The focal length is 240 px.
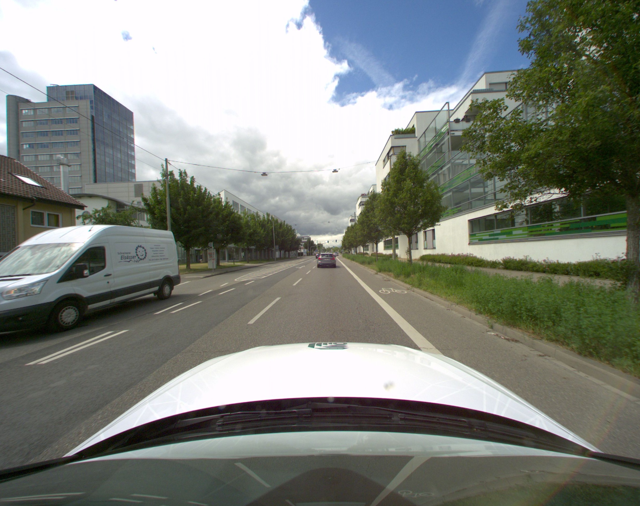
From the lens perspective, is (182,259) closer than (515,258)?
Yes

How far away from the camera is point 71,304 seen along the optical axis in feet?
18.4

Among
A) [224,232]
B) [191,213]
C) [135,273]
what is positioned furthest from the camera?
[224,232]

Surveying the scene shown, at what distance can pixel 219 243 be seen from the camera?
101 feet

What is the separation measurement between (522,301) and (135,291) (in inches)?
403

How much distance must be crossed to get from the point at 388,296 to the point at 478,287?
3088 millimetres

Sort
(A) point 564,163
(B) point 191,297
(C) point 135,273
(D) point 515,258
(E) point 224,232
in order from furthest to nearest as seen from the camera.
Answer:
(E) point 224,232 → (D) point 515,258 → (B) point 191,297 → (C) point 135,273 → (A) point 564,163

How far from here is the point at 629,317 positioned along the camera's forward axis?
320 centimetres

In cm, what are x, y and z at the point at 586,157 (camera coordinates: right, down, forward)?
(424, -151, 387)

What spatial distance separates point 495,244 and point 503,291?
1539 cm

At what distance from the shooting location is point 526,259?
43.2ft

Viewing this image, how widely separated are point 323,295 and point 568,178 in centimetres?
661

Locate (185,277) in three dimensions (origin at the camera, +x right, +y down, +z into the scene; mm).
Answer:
(-6225, 1137, 10712)

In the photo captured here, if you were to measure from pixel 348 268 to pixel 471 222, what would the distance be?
1134cm

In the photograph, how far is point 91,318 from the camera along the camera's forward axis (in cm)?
611

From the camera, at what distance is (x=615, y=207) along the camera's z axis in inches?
432

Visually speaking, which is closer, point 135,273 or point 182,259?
point 135,273

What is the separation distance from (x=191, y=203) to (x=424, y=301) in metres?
23.9

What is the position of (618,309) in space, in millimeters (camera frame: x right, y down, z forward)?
(4053, 791, 3296)

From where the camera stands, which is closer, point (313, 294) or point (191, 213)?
point (313, 294)

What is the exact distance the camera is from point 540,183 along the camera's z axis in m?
5.38

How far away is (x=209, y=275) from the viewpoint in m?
20.7

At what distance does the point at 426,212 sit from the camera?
47.1 ft
